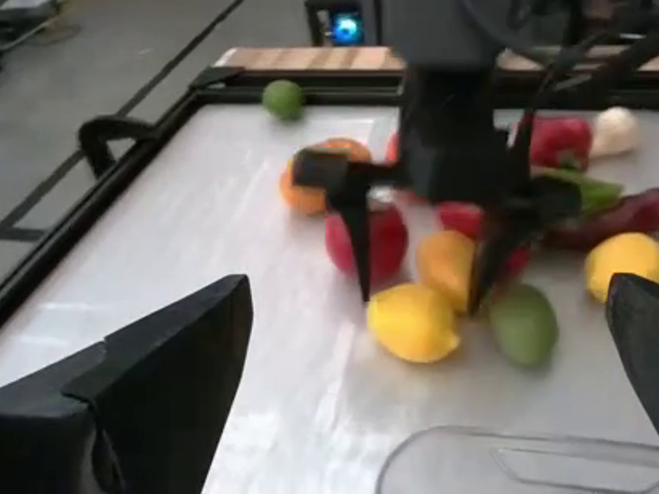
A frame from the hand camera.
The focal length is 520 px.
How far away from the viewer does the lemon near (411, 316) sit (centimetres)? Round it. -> About 35 cm
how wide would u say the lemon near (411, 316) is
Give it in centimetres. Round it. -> About 6 cm
